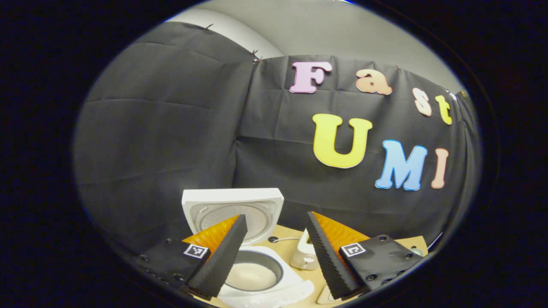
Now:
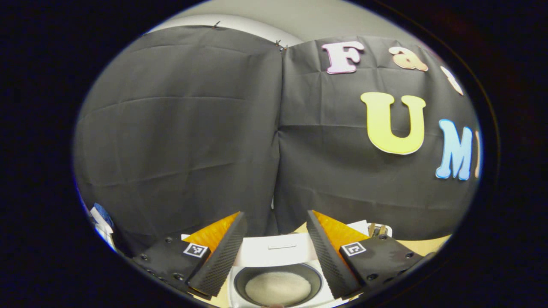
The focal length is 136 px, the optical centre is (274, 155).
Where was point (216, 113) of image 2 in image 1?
[189, 118]
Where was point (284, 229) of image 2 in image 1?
hidden
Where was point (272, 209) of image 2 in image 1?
hidden
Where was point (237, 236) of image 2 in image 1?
on the gripper
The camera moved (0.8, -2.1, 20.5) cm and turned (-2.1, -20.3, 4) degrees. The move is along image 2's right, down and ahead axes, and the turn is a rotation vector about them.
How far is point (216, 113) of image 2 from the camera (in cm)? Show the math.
Match in image 1: (189, 118)
Lens distortion: too large to triangulate
Estimated depth ≈ 52.8 cm
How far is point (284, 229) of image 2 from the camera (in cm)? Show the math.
Match in image 1: hidden, so can't triangulate
Estimated depth ≈ 86.2 cm
